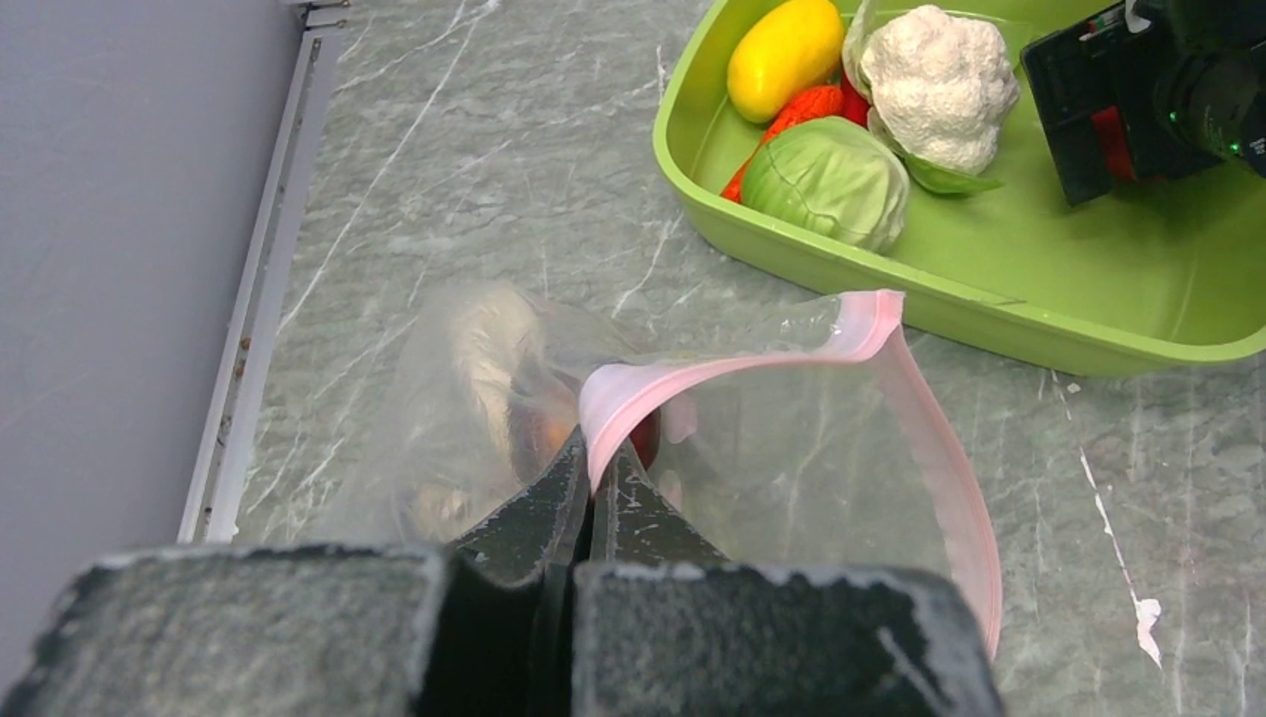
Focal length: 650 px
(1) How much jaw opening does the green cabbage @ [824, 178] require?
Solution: 91 millimeters
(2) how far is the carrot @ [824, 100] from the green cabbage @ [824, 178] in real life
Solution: 118 millimeters
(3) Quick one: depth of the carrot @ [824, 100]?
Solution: 444 millimeters
